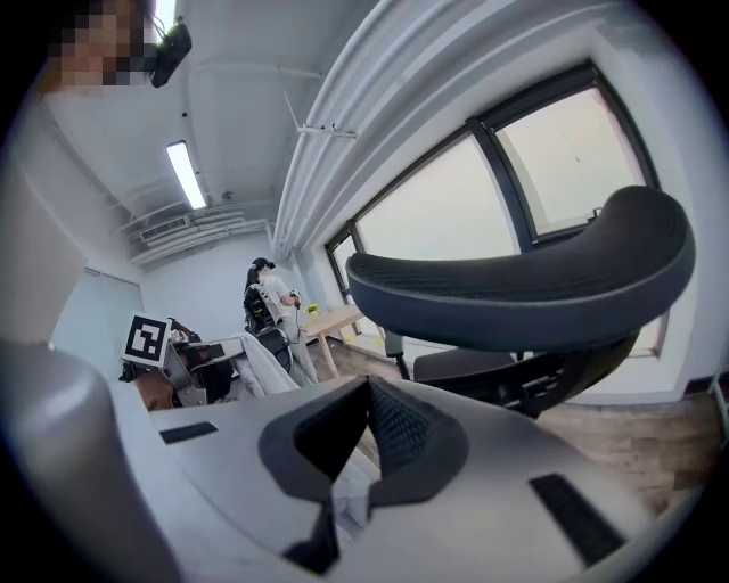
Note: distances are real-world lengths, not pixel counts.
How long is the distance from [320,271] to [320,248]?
38.4 centimetres

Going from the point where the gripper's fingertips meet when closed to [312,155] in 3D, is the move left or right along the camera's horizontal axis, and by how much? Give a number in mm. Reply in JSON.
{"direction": "left", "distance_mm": 402}

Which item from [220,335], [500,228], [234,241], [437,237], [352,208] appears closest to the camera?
[500,228]

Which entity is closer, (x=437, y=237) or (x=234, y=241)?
(x=437, y=237)

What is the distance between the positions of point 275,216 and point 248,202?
1.880ft

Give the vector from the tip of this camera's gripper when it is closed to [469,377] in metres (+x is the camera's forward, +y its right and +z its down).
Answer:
(0.051, 0.115, 0.038)

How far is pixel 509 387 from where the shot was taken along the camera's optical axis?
129 millimetres

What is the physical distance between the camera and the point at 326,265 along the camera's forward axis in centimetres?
273.8

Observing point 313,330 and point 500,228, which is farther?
point 313,330

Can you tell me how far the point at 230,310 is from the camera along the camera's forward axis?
2.629 metres

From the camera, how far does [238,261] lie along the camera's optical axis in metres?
2.781

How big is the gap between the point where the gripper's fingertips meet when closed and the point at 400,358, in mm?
651

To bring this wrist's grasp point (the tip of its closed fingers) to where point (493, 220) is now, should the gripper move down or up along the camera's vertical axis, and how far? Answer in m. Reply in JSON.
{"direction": "up", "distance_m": 0.526}

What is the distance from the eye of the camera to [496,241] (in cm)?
96.8

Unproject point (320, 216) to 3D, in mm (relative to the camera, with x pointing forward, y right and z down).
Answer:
(2011, -604, -952)

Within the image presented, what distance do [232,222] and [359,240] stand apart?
7.944 ft

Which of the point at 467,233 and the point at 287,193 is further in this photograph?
the point at 287,193

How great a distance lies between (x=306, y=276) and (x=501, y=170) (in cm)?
310.2

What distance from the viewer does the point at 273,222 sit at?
2.939 meters

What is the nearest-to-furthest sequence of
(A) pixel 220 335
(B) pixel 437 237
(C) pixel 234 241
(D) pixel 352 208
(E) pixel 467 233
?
1. (E) pixel 467 233
2. (B) pixel 437 237
3. (D) pixel 352 208
4. (A) pixel 220 335
5. (C) pixel 234 241

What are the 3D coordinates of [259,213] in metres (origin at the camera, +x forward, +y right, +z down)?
(2.800, -2.103, -1.520)

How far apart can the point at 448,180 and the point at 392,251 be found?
0.849 metres

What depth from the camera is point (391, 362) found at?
1857 mm

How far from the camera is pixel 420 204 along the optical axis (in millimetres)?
1306

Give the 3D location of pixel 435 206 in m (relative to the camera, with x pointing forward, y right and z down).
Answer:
(1.214, 0.523, -0.674)

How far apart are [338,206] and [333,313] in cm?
118.4

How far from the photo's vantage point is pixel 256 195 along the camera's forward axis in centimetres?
262.7
